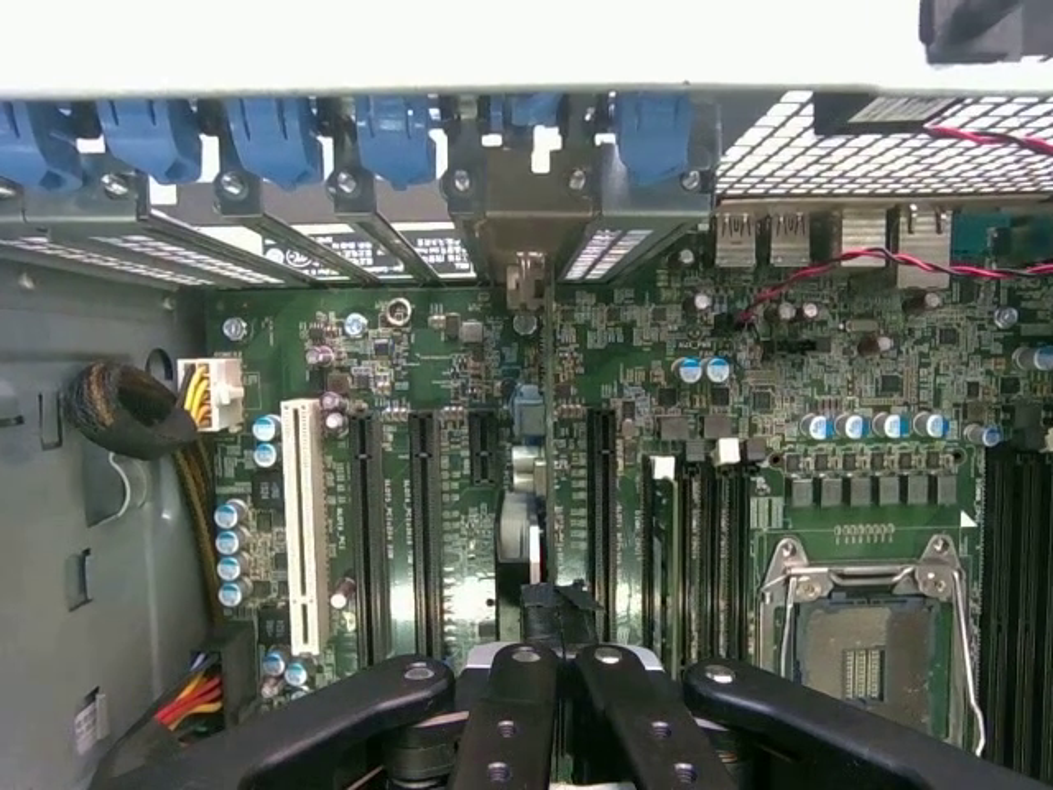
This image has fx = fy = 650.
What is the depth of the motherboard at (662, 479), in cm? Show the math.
Actual size ≈ 27.3 cm
Opposite edges: (215, 452), (982, 499)
Size in the image = √((982 − 215)² + (499 − 452)²) = 768 px
Depth = focal length × actual size ÷ size in the image = 650 × 27.3 ÷ 768 = 23.1 cm
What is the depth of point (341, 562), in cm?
22.6
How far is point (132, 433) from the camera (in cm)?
16.5
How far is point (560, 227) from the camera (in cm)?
12.6
